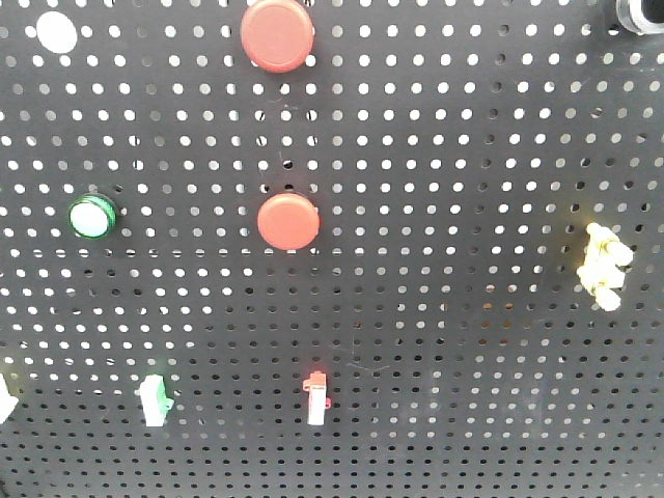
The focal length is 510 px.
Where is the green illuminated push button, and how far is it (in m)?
(91, 217), 0.328 m
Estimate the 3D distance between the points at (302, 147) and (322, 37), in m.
0.07
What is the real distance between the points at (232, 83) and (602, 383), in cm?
35.8
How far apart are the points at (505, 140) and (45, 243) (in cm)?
31.5
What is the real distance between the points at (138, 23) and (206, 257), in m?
0.15
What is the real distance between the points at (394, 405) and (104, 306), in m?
0.24
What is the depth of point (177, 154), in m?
0.32
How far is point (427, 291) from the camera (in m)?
0.37
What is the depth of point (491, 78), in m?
0.30
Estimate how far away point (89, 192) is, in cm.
33.4
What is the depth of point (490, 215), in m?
0.34
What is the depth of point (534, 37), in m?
0.30
